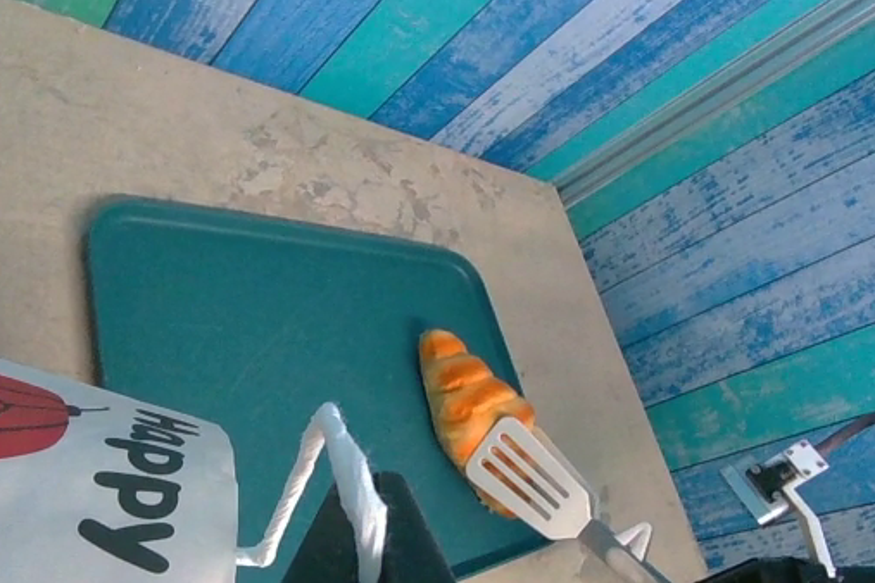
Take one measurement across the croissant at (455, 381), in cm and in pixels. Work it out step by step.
True size: about 9.5 cm
Edges: (423, 333), (489, 431)
Size in the image = sqrt((489 - 423)^2 + (431 - 333)^2) = 118 px
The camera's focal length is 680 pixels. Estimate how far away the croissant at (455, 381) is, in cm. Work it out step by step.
Distance = focal length * true size / size in the image = 680 * 9.5 / 118 = 54.7 cm
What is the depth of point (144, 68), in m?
0.504
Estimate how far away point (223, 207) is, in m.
0.493
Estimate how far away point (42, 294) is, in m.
0.373
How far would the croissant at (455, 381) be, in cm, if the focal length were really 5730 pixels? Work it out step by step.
Distance = focal length * true size / size in the image = 5730 * 9.5 / 118 = 461.3 cm
